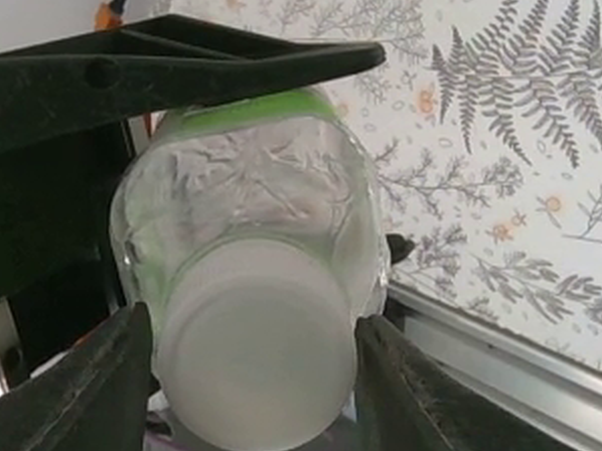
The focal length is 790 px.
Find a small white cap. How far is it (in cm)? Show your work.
Position in the image: (258, 361)
Edges: (158, 347), (353, 347)
Size in the image = 353 - 158 = 195 px
Real size: about 3.2 cm
Depth = focal length * real size / size in the image = 790 * 3.2 / 195 = 13.0 cm
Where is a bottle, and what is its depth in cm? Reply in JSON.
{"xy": [222, 266], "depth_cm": 13.0}
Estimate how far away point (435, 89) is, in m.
0.502
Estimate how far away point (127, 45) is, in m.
0.225
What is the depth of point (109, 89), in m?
0.203
